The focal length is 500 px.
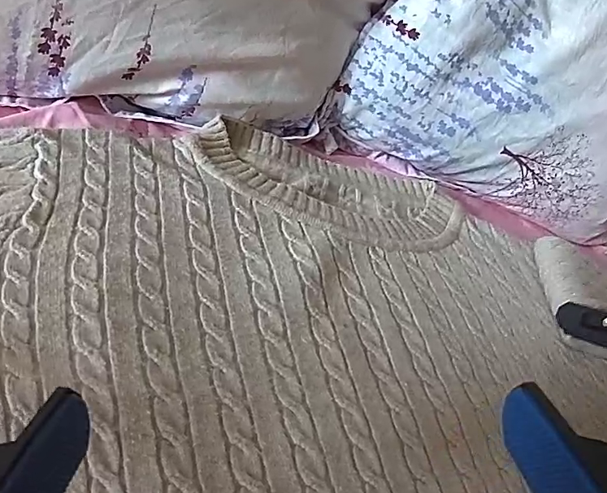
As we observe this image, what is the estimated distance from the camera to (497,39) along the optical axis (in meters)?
0.35

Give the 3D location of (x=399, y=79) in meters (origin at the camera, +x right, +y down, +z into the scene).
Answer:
(0.071, -0.124, 0.352)

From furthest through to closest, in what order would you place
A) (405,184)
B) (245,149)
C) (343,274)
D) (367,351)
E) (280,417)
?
(405,184) > (245,149) > (343,274) > (367,351) > (280,417)

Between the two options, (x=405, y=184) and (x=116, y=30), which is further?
(x=405, y=184)

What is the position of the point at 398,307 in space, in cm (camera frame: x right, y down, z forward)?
(5.5, 3.5, 28.5)

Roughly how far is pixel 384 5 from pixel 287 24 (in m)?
0.10

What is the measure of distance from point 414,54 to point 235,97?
13.6 cm

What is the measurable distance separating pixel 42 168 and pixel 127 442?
0.523 ft

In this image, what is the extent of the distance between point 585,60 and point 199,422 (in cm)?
40.6

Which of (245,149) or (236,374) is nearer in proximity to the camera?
(236,374)

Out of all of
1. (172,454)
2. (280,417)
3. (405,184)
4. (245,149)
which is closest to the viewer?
(172,454)

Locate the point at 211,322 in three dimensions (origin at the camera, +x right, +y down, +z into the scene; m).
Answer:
(-0.041, 0.034, 0.221)

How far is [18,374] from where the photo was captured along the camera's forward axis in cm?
15.7

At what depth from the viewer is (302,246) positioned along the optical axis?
0.29 meters

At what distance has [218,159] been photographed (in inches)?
12.55

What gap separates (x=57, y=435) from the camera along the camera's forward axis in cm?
8.8

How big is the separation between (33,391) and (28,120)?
0.632 ft

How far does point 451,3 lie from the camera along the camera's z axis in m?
0.33

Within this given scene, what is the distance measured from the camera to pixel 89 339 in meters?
0.18

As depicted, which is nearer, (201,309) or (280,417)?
(280,417)

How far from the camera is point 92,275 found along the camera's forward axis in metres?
0.21

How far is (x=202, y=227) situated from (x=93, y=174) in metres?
0.07

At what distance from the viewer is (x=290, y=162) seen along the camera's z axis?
0.35 metres
